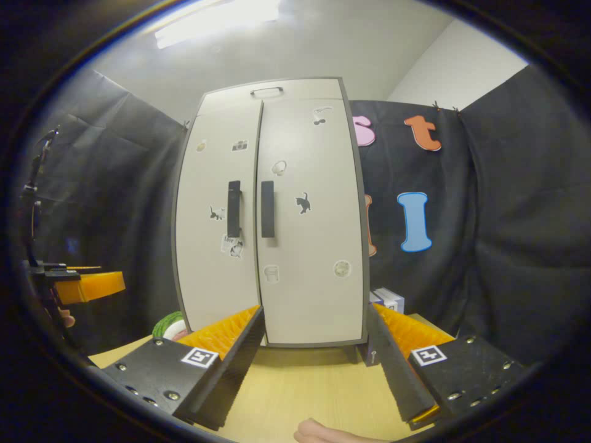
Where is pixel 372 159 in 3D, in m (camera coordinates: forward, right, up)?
(0.866, 0.369, 0.349)

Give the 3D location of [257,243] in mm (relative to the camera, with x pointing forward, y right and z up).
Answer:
(469, -93, -59)

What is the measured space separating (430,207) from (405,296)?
0.516 meters

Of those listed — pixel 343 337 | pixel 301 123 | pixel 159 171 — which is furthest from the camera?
pixel 159 171

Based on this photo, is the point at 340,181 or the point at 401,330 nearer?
the point at 401,330

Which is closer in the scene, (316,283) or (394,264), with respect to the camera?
(316,283)

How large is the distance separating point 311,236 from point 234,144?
0.358 metres

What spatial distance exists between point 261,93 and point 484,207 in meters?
1.180

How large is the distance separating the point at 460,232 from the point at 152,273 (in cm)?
158.6

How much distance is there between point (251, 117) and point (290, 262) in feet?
1.577

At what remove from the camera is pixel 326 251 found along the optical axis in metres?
0.454

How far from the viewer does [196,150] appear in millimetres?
520

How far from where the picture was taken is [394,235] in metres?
0.818

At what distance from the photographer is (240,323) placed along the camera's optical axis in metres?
0.116

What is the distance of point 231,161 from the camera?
495 mm

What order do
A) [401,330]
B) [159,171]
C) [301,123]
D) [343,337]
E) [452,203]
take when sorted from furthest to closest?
[159,171]
[452,203]
[301,123]
[343,337]
[401,330]

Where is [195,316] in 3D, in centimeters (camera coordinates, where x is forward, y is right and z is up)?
(46.1, -29.9, -30.7)

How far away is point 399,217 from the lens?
0.818 metres

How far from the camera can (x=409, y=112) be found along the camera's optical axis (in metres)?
0.842

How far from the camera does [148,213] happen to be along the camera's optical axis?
826 mm

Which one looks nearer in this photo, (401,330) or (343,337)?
(401,330)

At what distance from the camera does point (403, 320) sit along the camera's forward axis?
102 millimetres
